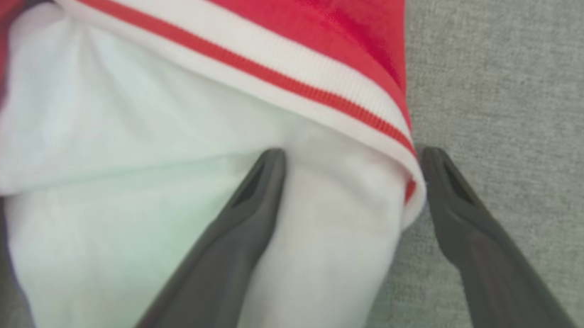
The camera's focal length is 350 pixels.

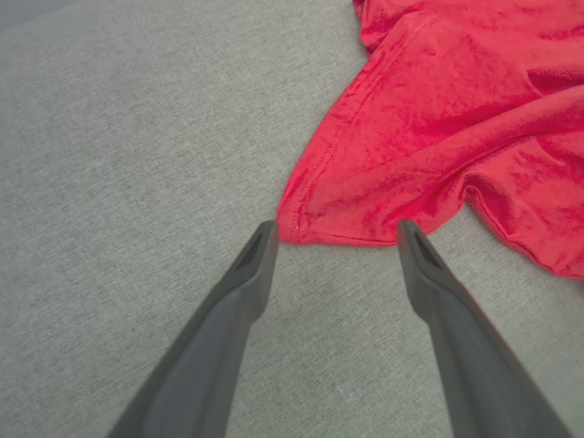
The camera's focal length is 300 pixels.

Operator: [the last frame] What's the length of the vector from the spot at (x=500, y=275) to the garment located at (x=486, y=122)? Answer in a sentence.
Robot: It's about 10.1 cm.
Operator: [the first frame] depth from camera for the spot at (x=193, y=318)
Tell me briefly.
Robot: Roughly 6.7 cm.
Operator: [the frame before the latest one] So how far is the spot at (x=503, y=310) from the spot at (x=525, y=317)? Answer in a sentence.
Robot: My estimate is 0.4 cm.
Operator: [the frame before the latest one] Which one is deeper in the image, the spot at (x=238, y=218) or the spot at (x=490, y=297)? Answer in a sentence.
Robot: That's the spot at (x=238, y=218).
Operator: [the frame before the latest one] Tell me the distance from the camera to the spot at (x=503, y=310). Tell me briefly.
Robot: About 6.0 cm from the camera.
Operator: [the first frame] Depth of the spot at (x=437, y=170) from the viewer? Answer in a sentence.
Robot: It's about 9.2 cm away.
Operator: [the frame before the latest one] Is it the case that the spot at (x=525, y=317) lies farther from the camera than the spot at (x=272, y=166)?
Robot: Nope.
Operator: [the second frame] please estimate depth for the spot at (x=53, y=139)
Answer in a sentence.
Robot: That's 17.9 cm.
